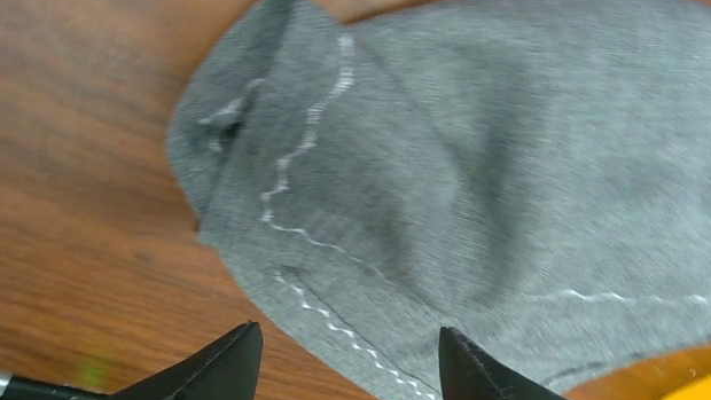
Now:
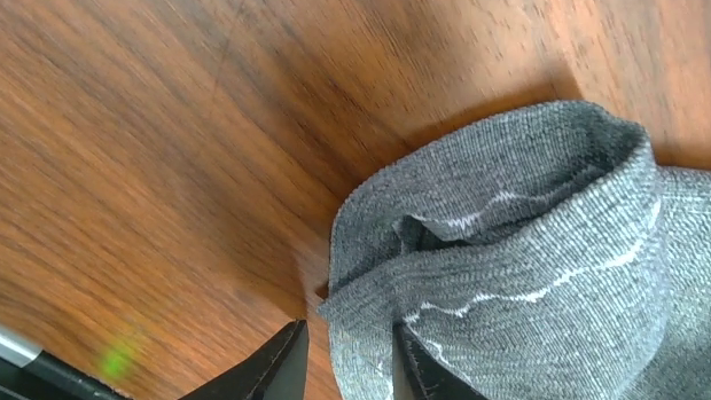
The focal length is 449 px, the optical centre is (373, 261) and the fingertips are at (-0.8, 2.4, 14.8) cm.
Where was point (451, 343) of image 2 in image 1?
[302, 220]
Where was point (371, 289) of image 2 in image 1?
[224, 204]
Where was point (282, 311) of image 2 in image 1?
[178, 256]
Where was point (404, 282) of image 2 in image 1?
[241, 186]
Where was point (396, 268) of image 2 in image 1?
[229, 177]
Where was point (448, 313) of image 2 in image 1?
[278, 191]
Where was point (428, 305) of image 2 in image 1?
[265, 195]
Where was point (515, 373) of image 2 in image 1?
[349, 216]
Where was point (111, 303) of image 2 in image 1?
[44, 305]
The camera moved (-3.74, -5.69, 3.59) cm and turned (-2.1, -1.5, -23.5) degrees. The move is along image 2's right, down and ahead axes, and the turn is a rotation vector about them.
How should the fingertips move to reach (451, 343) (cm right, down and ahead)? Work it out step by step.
In image 1: (302, 220)
Lens distortion: small
Without the rotation = (302, 220) rotated by (2.1, 1.5, 23.5) degrees = (339, 181)
Shift in y = 181 - 343 = -162 px
Pixels from centre = 181 - 261 = -80 px
Depth = (focal length × move down - pixels from centre × move ahead) / shift = (449 × (-5.69) - (-80) × 3.59) / (-162) = (-2554.81 - (-287.2)) / (-162) = -2267.61 / (-162) = 14.0 cm
Right of the camera = (x - centre x) × depth / focal length = (451 - 373) × 14.0 / 449 = 2.4 cm
Down from the camera = (y - centre y) × depth / focal length = (343 - 261) × 14.0 / 449 = 2.6 cm
From the fingertips = (right, down, depth) - fingertips = (2.4, 2.6, 14.0) - (-0.8, 2.4, 14.8) = (3.2, 0.2, -0.8) cm
Would the fingertips close on that exact spot? maybe
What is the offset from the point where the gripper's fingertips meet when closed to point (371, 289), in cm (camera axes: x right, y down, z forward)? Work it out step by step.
In image 1: (224, 204)
Lens distortion: small
Without the rotation = (224, 204) rotated by (2.1, 1.5, 23.5) degrees = (274, 136)
Shift in y = 136 - 289 = -153 px
Pixels from centre = 136 - 261 = -125 px
Depth = (focal length × move down - pixels from centre × move ahead) / shift = (449 × (-5.69) - (-125) × 3.59) / (-153) = (-2554.81 - (-448.75)) / (-153) = -2106.06 / (-153) = 13.8 cm
Right of the camera = (x - centre x) × depth / focal length = (371 - 373) × 13.8 / 449 = -0.1 cm
Down from the camera = (y - centre y) × depth / focal length = (289 - 261) × 13.8 / 449 = 0.9 cm
From the fingertips = (right, down, depth) - fingertips = (-0.1, 0.9, 13.8) - (-0.8, 2.4, 14.8) = (0.7, -1.5, -1.0) cm
Would the fingertips close on that exact spot? no
